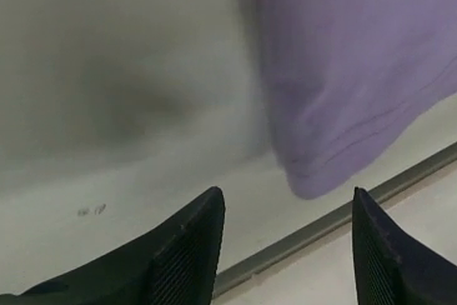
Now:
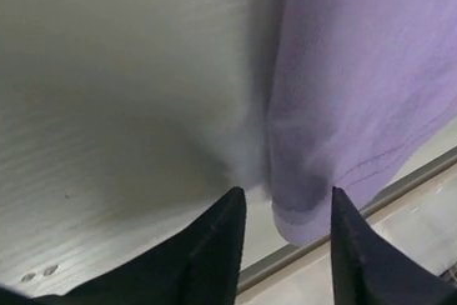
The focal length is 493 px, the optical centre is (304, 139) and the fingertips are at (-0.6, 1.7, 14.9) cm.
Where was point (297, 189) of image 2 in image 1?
[298, 147]
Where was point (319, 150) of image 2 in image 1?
[311, 108]
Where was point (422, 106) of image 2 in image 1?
[410, 73]
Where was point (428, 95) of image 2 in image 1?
[415, 62]
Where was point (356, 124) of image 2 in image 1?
[344, 86]
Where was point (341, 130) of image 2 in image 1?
[329, 90]
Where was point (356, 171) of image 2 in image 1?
[354, 132]
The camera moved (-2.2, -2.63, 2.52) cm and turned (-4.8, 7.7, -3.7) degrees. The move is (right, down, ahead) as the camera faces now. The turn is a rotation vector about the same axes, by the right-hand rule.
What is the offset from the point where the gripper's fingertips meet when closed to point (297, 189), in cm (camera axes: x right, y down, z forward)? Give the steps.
Same point in image 1: (298, 147)
Lens distortion: small
Without the rotation = (298, 147) rotated by (4.8, -7.7, 3.7) degrees = (232, 103)
Disparity in y = 103 - 189 = -86 px
Pixels from centre = 103 - 139 = -36 px
Depth = (focal length * move down - pixels from centre * move ahead) / disparity = (493 * (-2.63) - (-36) * 2.52) / (-86) = (-1296.59 - (-90.72)) / (-86) = -1205.87 / (-86) = 14.0 cm
Right of the camera = (x - centre x) * depth / focal length = (297 - 304) * 14.0 / 493 = -0.2 cm
Down from the camera = (y - centre y) * depth / focal length = (189 - 139) * 14.0 / 493 = 1.4 cm
Offset = (right, down, depth) - fingertips = (-0.2, 1.4, 14.0) - (-0.6, 1.7, 14.9) = (0.4, -0.3, -0.9) cm
Between the fingers? yes
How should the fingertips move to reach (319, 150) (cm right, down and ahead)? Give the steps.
Same point in image 1: (311, 108)
Lens distortion: small
Without the rotation = (311, 108) rotated by (4.8, -7.7, 3.7) degrees = (248, 64)
Disparity in y = 64 - 150 = -86 px
Pixels from centre = 64 - 139 = -75 px
Depth = (focal length * move down - pixels from centre * move ahead) / disparity = (493 * (-2.63) - (-75) * 2.52) / (-86) = (-1296.59 - (-189)) / (-86) = -1107.59 / (-86) = 12.9 cm
Right of the camera = (x - centre x) * depth / focal length = (319 - 304) * 12.9 / 493 = 0.4 cm
Down from the camera = (y - centre y) * depth / focal length = (150 - 139) * 12.9 / 493 = 0.3 cm
Offset = (right, down, depth) - fingertips = (0.4, 0.3, 12.9) - (-0.6, 1.7, 14.9) = (1.0, -1.4, -2.0) cm
Between the fingers? no
